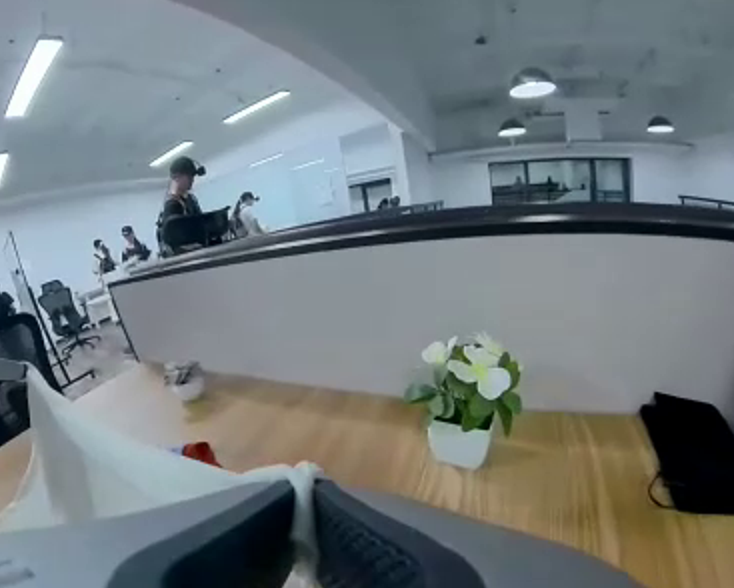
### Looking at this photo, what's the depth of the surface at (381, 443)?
Its depth is about 0.352 m.

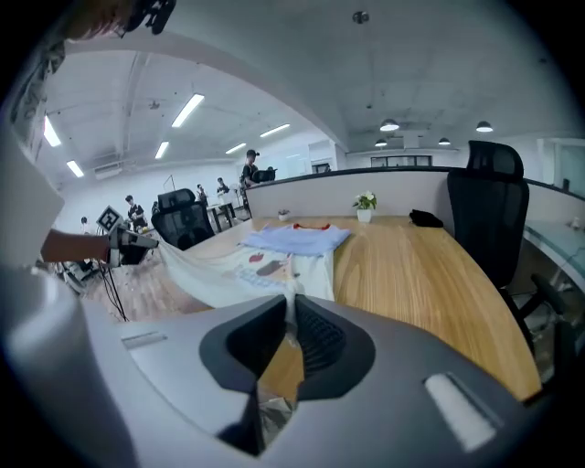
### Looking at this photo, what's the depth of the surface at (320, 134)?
Its depth is about 3.650 m.

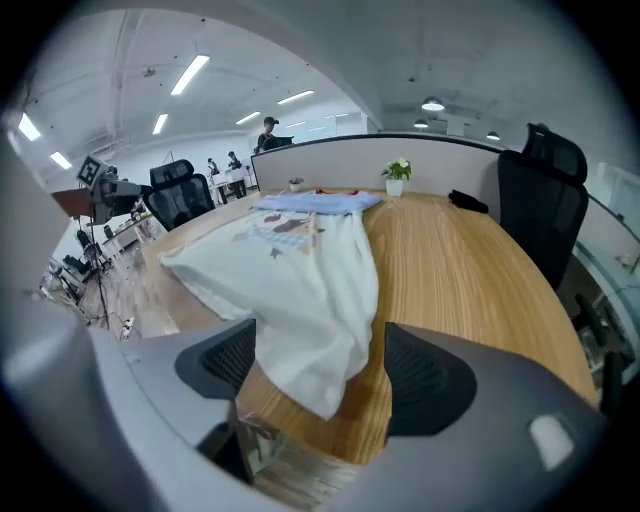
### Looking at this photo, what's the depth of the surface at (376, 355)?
Its depth is about 0.115 m.

